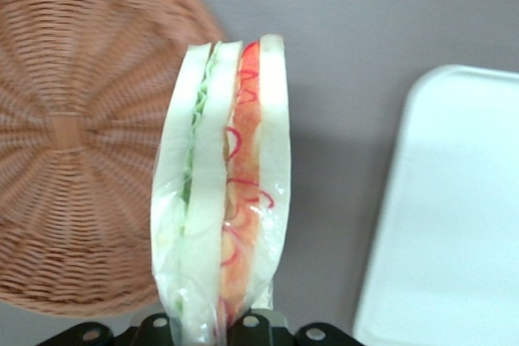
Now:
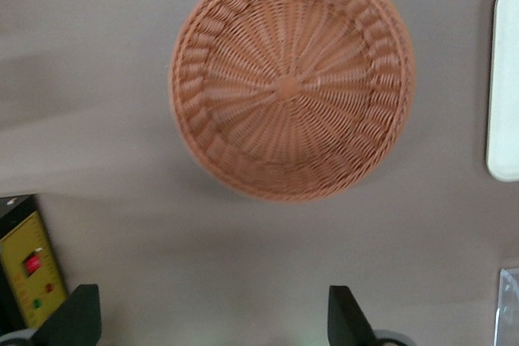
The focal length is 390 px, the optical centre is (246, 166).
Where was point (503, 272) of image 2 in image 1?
out of view
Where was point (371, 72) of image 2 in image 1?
hidden
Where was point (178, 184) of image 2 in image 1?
out of view
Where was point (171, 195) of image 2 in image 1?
out of view
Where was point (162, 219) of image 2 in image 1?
out of view
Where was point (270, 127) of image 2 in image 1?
[36, 184]
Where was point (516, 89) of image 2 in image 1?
[416, 233]
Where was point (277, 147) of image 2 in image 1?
[42, 217]
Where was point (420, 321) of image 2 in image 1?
out of view
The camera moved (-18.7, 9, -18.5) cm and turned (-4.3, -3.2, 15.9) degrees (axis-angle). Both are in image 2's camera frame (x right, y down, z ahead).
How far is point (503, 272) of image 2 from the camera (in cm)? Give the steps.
Match in image 1: out of view, so can't triangulate
Depth ≈ 60.4 cm
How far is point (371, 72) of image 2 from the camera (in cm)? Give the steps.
Match in image 1: hidden, so can't triangulate
Depth ≈ 49.6 cm
